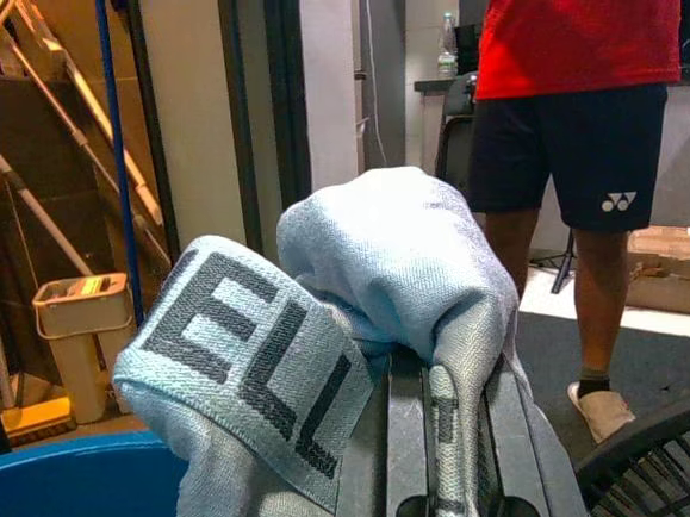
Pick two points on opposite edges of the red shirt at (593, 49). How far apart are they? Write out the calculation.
Actual size: about 34.3 cm
Endpoints: (480, 49), (678, 49)
Size in the image = 678 - 480 = 198 px
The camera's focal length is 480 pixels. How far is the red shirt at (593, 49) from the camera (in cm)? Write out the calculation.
Distance from the camera = focal length * actual size / size in the image = 480 * 34.3 / 198 = 83.2 cm
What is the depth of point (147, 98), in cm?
100.2
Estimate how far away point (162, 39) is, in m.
0.943
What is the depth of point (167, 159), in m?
1.040
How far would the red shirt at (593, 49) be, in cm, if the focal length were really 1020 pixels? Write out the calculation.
Distance from the camera = focal length * actual size / size in the image = 1020 * 34.3 / 198 = 176.7 cm
